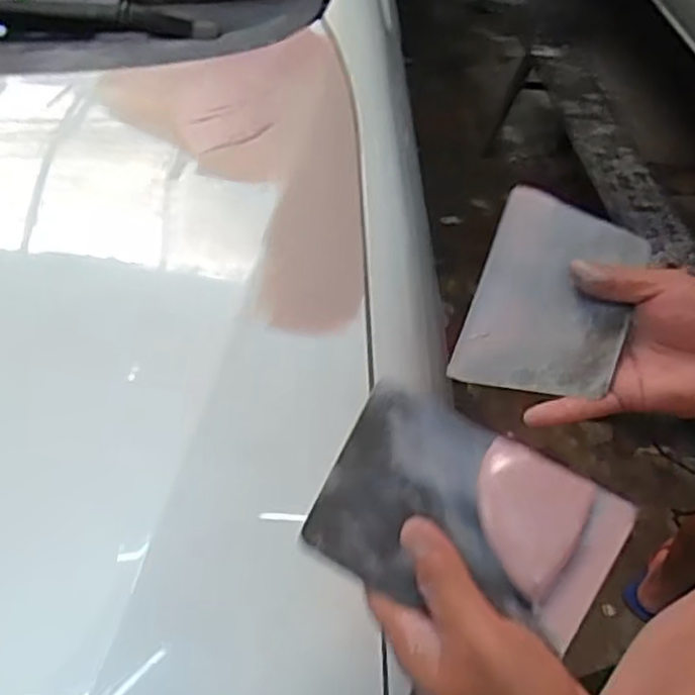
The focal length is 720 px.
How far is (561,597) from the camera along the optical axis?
33.3 centimetres

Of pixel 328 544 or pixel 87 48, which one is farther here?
pixel 87 48

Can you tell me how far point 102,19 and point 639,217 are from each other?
62.29 inches

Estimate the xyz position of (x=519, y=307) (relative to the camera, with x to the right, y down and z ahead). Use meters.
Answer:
(0.116, -0.027, 0.487)

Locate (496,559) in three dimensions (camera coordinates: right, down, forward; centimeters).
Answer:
(7.1, 10.0, 34.1)

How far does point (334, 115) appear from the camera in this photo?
2.484 feet

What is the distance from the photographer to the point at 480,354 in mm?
474

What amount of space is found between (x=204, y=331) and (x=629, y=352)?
0.48 meters

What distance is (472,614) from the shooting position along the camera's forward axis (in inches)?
11.80

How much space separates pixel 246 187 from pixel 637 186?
1.64 m

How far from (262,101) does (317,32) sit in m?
0.13

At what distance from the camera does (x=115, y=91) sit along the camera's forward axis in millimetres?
671

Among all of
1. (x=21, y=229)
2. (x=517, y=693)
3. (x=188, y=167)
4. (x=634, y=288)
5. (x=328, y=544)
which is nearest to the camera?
(x=517, y=693)

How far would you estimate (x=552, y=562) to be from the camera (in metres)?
0.34

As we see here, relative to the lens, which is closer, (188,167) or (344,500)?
(344,500)

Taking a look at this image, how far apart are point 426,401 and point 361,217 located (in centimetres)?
35.2

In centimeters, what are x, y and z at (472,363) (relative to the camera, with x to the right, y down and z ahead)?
(8.2, 1.0, 47.2)

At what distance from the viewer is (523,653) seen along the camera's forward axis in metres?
0.29

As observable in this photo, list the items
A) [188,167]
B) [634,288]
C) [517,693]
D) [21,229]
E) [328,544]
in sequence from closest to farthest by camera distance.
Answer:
[517,693] < [328,544] < [634,288] < [188,167] < [21,229]

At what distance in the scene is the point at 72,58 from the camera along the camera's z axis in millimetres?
731

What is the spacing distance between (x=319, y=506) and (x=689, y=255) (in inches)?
68.66

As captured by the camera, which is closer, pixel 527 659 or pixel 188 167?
pixel 527 659

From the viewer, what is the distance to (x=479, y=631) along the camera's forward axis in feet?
0.97
